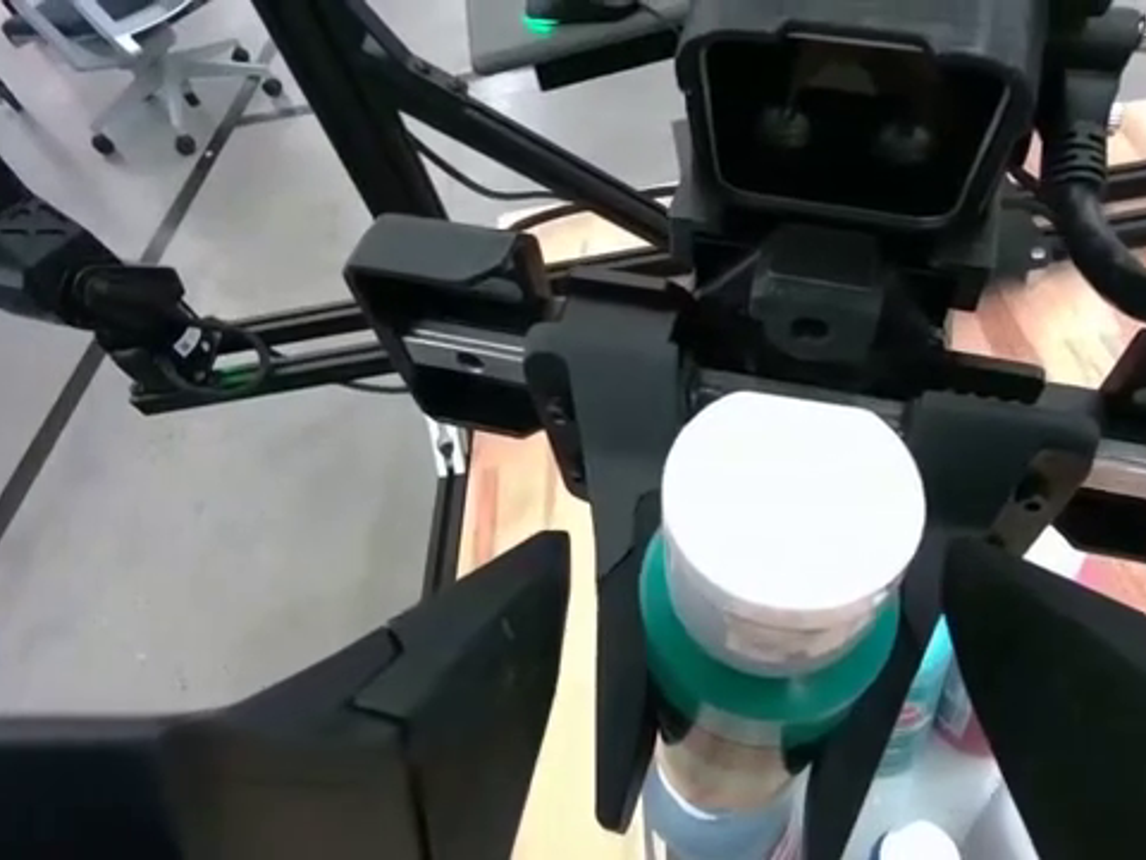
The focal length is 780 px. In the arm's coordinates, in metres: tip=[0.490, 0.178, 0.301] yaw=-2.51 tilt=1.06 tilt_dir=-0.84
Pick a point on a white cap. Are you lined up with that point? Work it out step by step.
White cap: at (793, 486)
Where the gripper would land, going straight down: (760, 568)
Gap right in the image: about 0.007 m
Gap up in the image: about -0.010 m, after correcting for the viewing angle (in raw pixels, the point is above the landing spot)
Image right, in the arm's axes = (cos(yaw), sin(yaw)) = (cos(-2.51), sin(-2.51)) = (-0.807, -0.590)
Image up, in the arm's axes = (-sin(yaw), cos(yaw)) = (0.590, -0.807)
Move = gap right * image right + gap up * image up = 0.007 * (-0.807, -0.590) + (-0.010) * (0.590, -0.807) = (-0.012, 0.004) m
Goal = tip + move = (0.490, 0.178) + (-0.012, 0.004) = (0.478, 0.182) m
Length of the move = sqrt((-0.012)^2 + 0.004^2) = 0.013 m
Lined up (within 0.02 m)? 0.013 < 0.02, so yes
